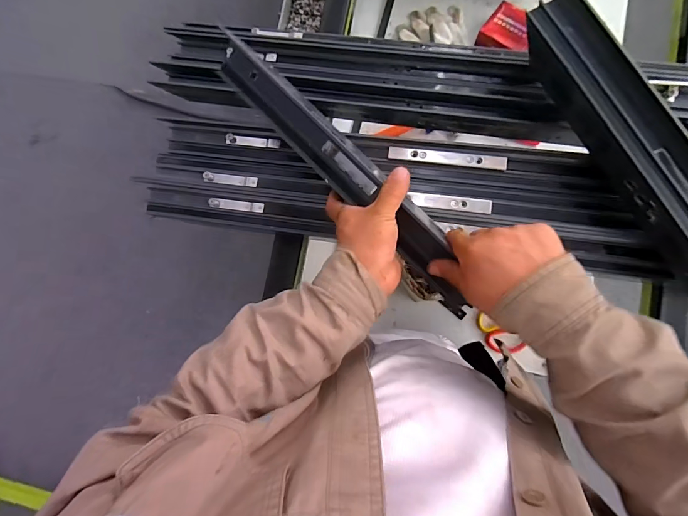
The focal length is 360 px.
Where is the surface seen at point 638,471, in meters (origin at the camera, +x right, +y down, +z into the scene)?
(0.207, 0.150, 0.267)

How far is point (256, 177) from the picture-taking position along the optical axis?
54.9 centimetres

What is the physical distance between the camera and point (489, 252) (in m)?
0.329

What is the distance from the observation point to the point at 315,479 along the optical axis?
0.224 metres

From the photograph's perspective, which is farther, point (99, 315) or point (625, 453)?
point (99, 315)

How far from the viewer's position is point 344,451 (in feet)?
0.818

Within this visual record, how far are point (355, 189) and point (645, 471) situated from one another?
340mm

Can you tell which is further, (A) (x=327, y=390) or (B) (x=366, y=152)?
(B) (x=366, y=152)

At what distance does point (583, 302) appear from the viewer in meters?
0.295

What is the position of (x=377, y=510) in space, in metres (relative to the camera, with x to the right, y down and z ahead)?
(0.019, 0.145, 0.213)

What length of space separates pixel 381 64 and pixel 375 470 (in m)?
0.532

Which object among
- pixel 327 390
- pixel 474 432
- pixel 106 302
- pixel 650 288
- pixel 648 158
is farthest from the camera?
pixel 106 302

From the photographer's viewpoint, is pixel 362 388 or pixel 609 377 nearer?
pixel 609 377

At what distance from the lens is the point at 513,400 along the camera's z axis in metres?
0.377

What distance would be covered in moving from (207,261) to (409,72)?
121.3 centimetres

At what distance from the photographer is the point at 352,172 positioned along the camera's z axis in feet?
1.510

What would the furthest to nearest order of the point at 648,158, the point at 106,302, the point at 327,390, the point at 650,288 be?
1. the point at 106,302
2. the point at 650,288
3. the point at 648,158
4. the point at 327,390

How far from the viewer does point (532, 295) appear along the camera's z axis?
0.307 m

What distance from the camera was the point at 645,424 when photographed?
265 mm

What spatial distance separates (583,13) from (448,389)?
0.465 meters

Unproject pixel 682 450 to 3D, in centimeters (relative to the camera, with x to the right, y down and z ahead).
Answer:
(22.1, 12.6, 25.0)

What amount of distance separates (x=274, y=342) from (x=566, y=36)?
1.609 ft

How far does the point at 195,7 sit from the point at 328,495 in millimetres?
2577
